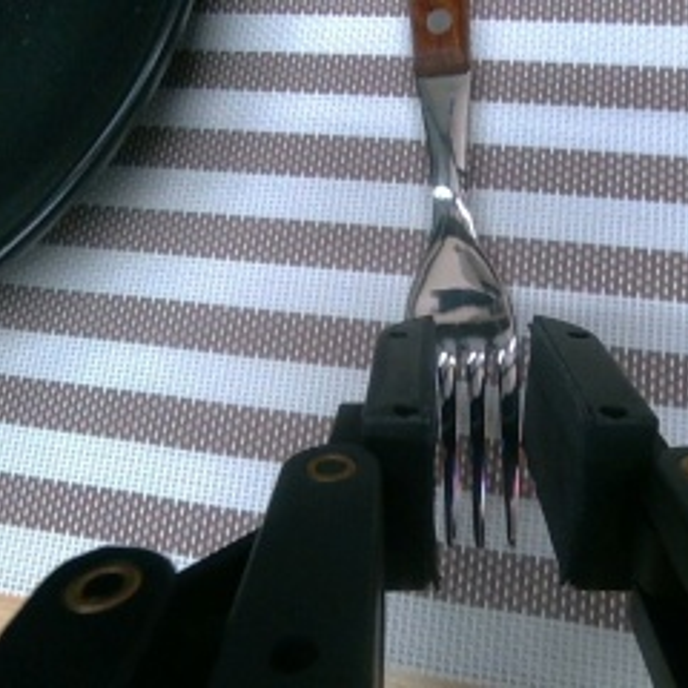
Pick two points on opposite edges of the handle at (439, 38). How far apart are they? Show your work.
Physical size ≈ 1.3 cm
Endpoints: (414, 38), (468, 38)
Apparent size = 468 − 414 = 54 px
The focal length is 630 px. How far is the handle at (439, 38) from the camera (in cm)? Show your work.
Distance = focal length × physical size / apparent size = 630 × 1.3 / 54 = 15.2 cm
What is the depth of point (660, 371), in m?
0.13
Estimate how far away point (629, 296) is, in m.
0.14
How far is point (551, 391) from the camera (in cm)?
8.8
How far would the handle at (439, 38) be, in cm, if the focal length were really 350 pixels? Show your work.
Distance = focal length × physical size / apparent size = 350 × 1.3 / 54 = 8.4 cm
